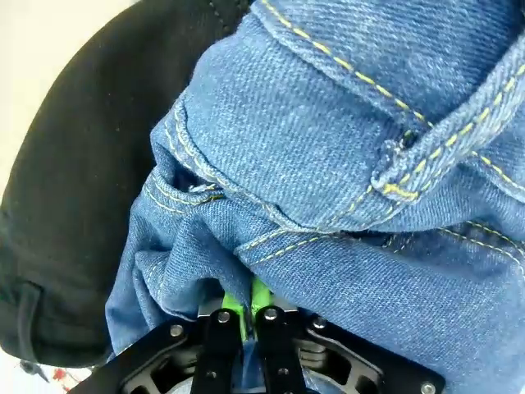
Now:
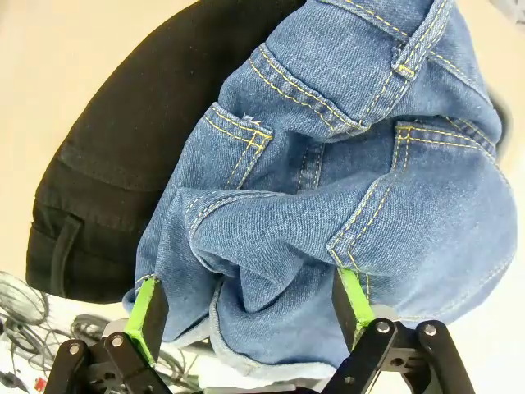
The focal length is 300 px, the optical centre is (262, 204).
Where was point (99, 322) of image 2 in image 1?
hidden
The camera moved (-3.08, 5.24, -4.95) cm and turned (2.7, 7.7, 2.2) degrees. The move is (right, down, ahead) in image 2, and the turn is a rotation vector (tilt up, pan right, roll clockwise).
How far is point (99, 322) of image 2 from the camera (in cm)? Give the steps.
Match in image 1: hidden, so can't triangulate
Depth by eye ≈ 62.1 cm
